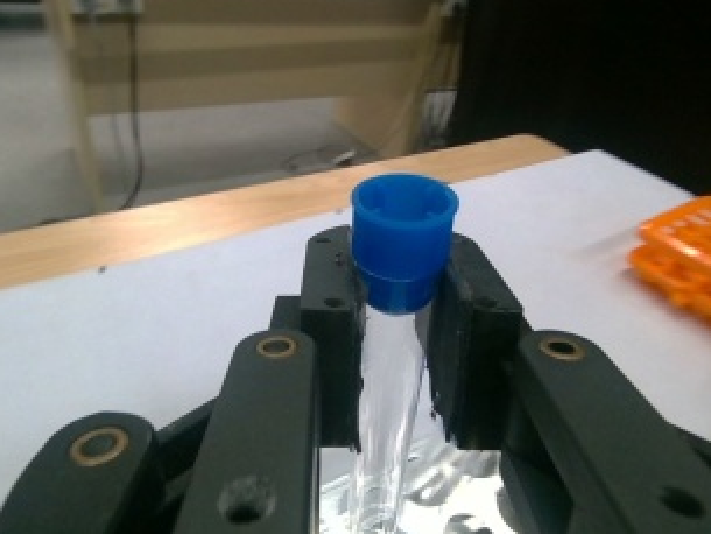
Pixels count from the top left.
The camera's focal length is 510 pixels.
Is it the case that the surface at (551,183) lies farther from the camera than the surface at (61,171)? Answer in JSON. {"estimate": false}
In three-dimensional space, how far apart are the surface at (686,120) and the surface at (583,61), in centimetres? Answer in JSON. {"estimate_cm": 31}
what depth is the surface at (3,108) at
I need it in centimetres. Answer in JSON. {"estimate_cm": 213}
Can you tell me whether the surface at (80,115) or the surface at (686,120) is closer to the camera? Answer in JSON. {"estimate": "surface at (686,120)"}
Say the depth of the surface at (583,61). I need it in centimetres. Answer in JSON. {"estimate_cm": 130}
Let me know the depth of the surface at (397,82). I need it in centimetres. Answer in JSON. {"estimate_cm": 187}
